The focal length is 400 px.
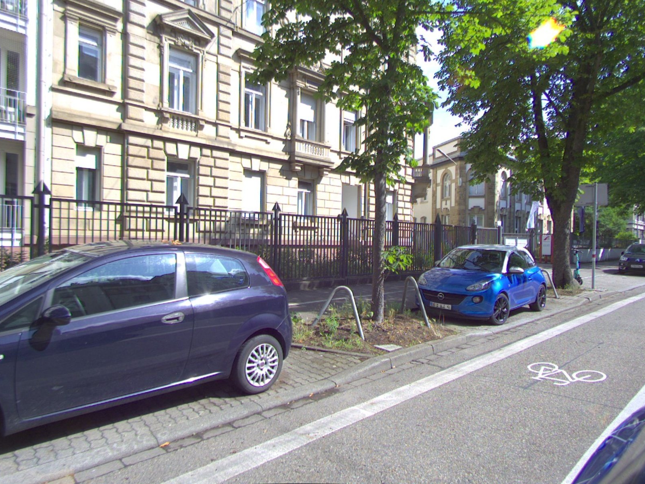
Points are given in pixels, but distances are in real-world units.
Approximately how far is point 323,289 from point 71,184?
8.40 meters

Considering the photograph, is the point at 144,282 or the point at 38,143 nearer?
the point at 144,282

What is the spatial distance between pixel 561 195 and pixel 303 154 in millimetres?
10044

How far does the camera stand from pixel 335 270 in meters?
11.8

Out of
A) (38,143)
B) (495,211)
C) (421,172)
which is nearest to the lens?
(38,143)

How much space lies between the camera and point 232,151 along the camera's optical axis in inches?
625

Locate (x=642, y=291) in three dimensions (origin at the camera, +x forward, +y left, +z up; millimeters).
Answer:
(13879, -10569, -1550)

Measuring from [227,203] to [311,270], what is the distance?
238 inches

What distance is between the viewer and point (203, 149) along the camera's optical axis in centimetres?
1482

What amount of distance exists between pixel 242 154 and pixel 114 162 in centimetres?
500

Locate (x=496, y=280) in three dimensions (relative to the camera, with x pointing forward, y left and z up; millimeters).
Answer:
(7809, -3284, -704)

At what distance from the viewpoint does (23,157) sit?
11.6 m

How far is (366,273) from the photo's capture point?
12.7m

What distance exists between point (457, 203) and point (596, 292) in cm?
2300

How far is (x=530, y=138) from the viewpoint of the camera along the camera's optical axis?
15.2 metres

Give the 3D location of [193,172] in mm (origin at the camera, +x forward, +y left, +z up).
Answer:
(14856, 4896, 2518)

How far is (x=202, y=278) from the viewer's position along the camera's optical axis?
356 centimetres

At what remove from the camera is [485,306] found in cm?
762

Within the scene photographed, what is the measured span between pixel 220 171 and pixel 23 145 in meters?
6.31

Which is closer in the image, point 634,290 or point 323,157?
point 634,290

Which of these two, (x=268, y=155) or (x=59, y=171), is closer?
(x=59, y=171)

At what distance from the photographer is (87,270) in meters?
3.04

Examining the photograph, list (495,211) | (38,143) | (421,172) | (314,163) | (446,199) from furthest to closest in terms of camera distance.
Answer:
(446,199) → (495,211) → (421,172) → (314,163) → (38,143)
